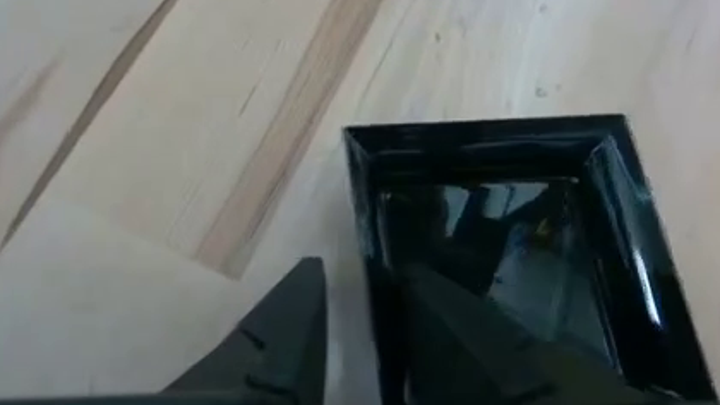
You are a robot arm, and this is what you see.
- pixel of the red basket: not in view
- tool tip to the square plate at pixel (522,242) (cm): 3.1
